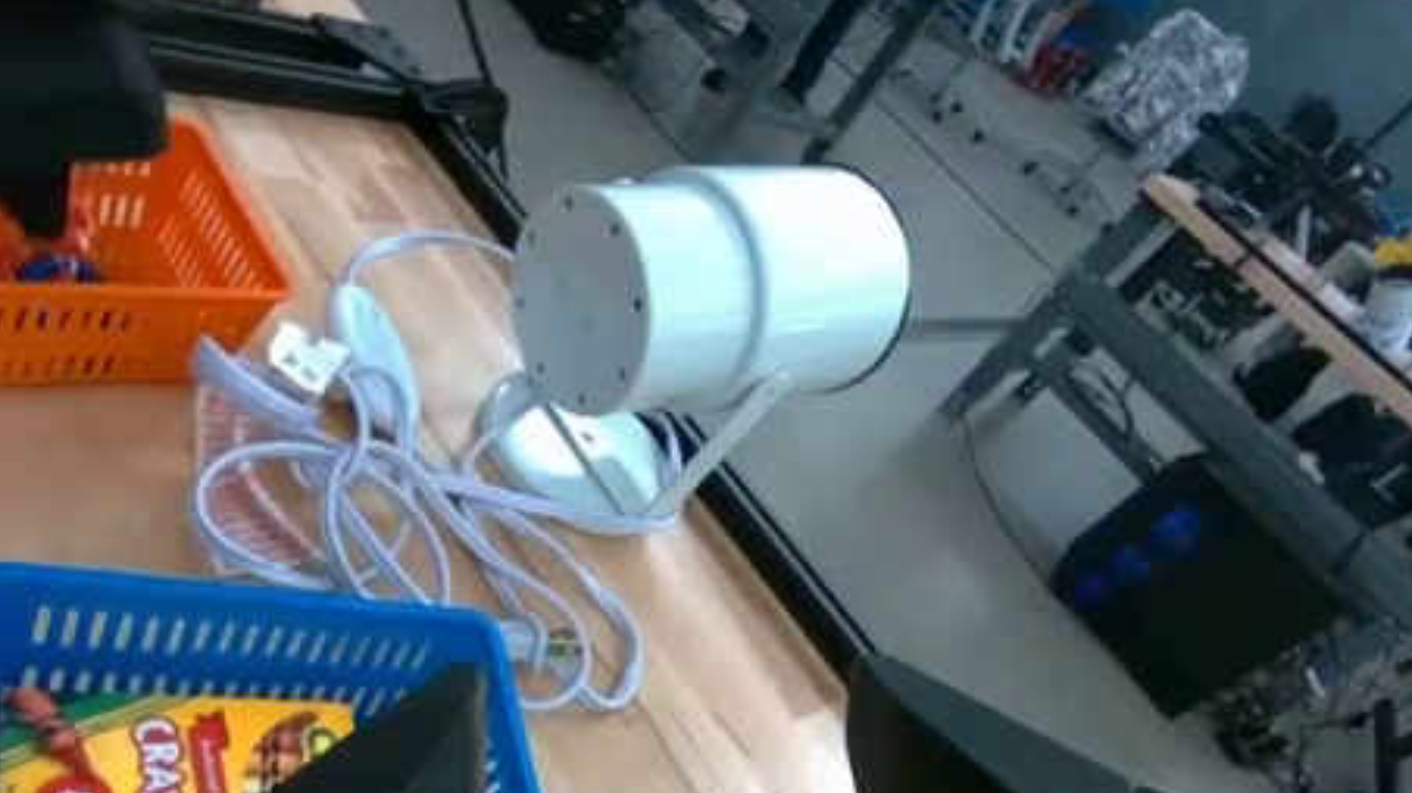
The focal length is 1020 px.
required jaw opening for the white cylinder at column 713, row 279 (mm) = 95
spatial distance the white cylinder at column 713, row 279 to the yellow crayon box at column 123, row 766 (mm) = 262
the white cylinder at column 713, row 279 len (mm) = 172
